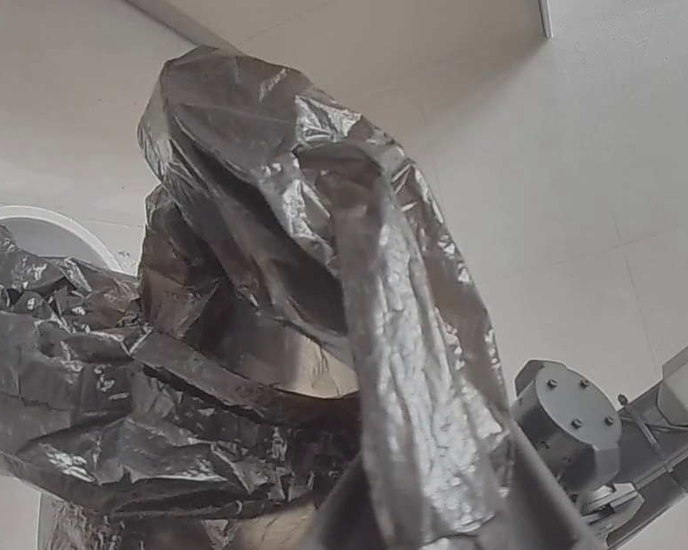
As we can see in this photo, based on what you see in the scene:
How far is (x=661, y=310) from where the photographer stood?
0.877m

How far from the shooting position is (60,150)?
66.4cm

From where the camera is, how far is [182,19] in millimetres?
882

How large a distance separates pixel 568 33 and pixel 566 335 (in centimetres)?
76.7

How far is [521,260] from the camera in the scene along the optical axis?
1.030 m

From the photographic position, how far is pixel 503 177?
3.435 feet

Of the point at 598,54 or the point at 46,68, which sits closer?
the point at 46,68

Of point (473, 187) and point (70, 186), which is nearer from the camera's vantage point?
point (70, 186)

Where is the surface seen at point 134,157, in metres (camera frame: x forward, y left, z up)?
(0.798, 0.389, 0.197)

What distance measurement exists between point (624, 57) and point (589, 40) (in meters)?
0.103

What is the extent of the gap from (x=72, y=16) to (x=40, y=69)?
13.7 cm

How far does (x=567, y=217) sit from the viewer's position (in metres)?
0.975

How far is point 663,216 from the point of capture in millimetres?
865

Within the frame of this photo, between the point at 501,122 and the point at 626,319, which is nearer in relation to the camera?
the point at 626,319

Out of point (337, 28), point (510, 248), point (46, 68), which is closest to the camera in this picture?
point (46, 68)

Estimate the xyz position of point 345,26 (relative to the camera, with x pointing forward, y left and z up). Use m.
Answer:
(0.898, 0.013, 0.535)

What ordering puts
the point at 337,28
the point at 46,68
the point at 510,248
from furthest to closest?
the point at 510,248, the point at 337,28, the point at 46,68

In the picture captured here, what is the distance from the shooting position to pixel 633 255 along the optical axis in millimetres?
904

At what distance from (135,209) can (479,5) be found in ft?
2.692

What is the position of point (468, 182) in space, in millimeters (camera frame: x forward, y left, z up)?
(1092, -308, 226)

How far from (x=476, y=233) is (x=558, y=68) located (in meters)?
0.475

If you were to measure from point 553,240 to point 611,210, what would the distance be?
15.5 cm

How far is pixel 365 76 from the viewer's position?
1.130 m
